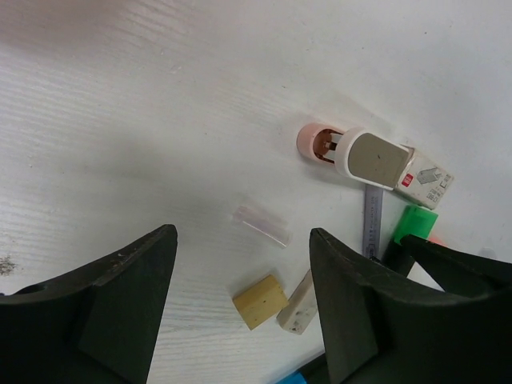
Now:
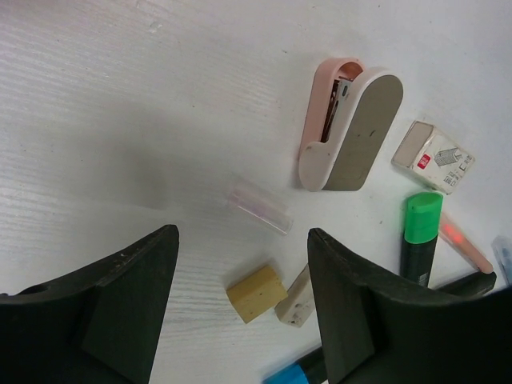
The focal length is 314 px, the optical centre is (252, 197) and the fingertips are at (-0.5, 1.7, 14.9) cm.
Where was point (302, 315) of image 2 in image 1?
[302, 323]
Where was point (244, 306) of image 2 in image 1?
[249, 313]
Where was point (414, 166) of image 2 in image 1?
[399, 184]
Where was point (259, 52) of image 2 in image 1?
[262, 87]
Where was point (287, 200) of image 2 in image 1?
[287, 217]
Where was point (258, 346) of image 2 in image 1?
[261, 354]
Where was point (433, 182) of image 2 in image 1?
[416, 198]
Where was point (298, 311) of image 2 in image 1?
[299, 319]
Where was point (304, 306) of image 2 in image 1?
[304, 313]
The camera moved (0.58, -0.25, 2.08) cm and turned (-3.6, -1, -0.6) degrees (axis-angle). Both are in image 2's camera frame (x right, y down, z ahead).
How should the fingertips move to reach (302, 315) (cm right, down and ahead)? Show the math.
Same point in image 1: (302, 323)
Lens distortion: small
Corrected for the turn = (302, 323) rotated by (3.6, 1, 0.6) degrees = (305, 301)
Parallax in y = 301 - 315 = -14 px
Pixels from centre = 301 - 197 = 104 px
Depth = (focal length × move down - pixels from centre × move ahead) / parallax = (314 × (-0.25) - 104 × 2.08) / (-14) = (-78.5 - 216.32) / (-14) = -294.82 / (-14) = 21.1 cm
Right of the camera = (x - centre x) × depth / focal length = (302 - 252) × 21.1 / 314 = 3.4 cm
Down from the camera = (y - centre y) × depth / focal length = (315 - 197) × 21.1 / 314 = 7.9 cm
Offset = (right, down, depth) - fingertips = (3.4, 7.9, 21.1) - (-0.5, 1.7, 14.9) = (3.9, 6.2, 6.2) cm
If I closed now, would that point be between the fingertips? no
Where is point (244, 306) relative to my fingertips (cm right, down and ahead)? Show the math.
Same point in image 1: (249, 313)
Lens distortion: small
Corrected for the turn = (249, 313) rotated by (3.6, 1, 0.6) degrees = (253, 291)
Parallax in y = 291 - 306 = -15 px
Pixels from centre = 291 - 197 = 94 px
Depth = (focal length × move down - pixels from centre × move ahead) / parallax = (314 × (-0.25) - 94 × 2.08) / (-15) = (-78.5 - 195.52) / (-15) = -274.02 / (-15) = 18.3 cm
Right of the camera = (x - centre x) × depth / focal length = (244 - 252) × 18.3 / 314 = -0.5 cm
Down from the camera = (y - centre y) × depth / focal length = (306 - 197) × 18.3 / 314 = 6.4 cm
Offset = (right, down, depth) - fingertips = (-0.5, 6.4, 18.3) - (-0.5, 1.7, 14.9) = (0.0, 4.7, 3.4) cm
If I closed now, would that point be between the fingertips? no
